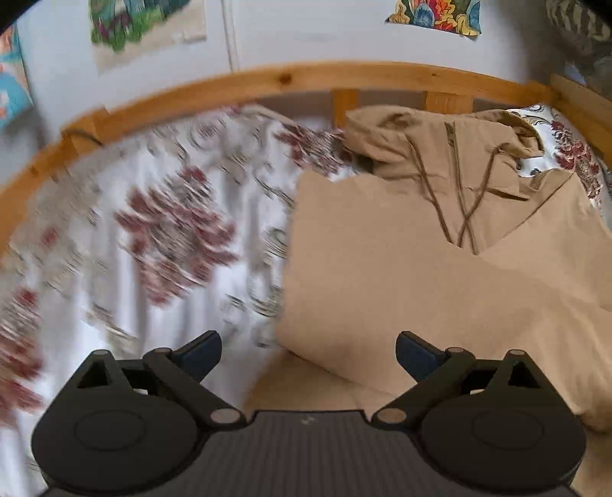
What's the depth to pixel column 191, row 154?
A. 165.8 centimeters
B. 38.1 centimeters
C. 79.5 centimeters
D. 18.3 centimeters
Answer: B
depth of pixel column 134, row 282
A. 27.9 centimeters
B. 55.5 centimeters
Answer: A
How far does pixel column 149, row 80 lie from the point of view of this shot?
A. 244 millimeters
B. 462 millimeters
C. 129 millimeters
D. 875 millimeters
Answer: B
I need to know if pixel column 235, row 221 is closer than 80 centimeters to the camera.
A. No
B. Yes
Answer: B
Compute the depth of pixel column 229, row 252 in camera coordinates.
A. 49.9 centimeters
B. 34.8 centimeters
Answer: B
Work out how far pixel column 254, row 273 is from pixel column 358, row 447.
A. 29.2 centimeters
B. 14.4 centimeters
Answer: A
